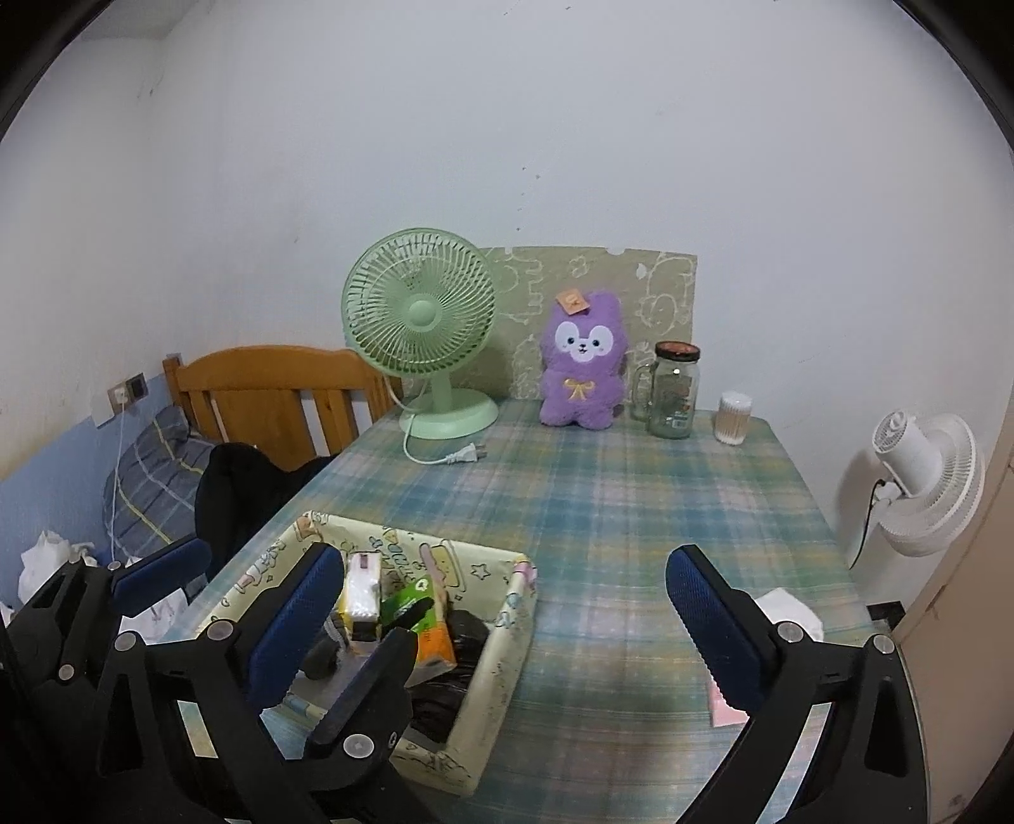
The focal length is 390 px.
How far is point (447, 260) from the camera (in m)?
0.468
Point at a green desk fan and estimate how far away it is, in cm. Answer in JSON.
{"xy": [420, 296], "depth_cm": 47.2}
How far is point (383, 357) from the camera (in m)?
0.521
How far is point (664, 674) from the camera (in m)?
0.247
